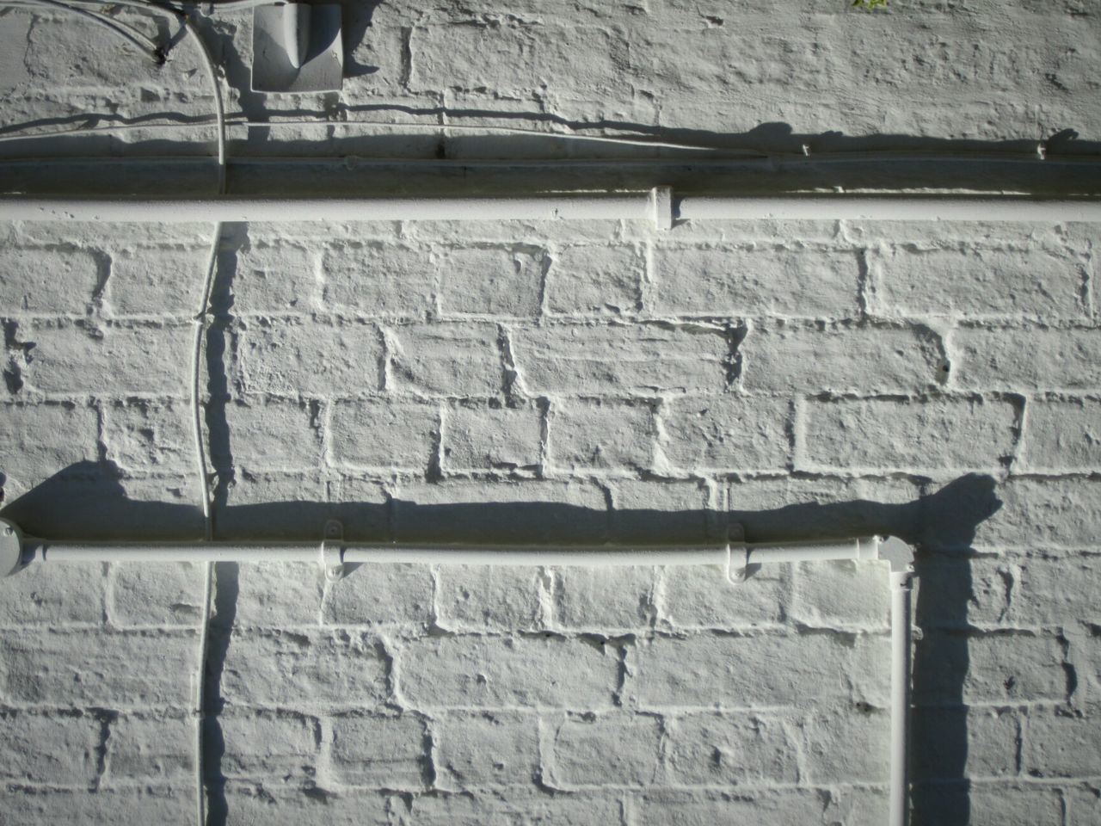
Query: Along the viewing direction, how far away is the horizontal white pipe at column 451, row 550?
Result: 1.033 metres.
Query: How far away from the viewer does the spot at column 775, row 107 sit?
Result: 1.049 metres.
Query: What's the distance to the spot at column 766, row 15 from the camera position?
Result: 1.047 metres.
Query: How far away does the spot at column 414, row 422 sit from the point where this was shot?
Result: 1.054 metres.
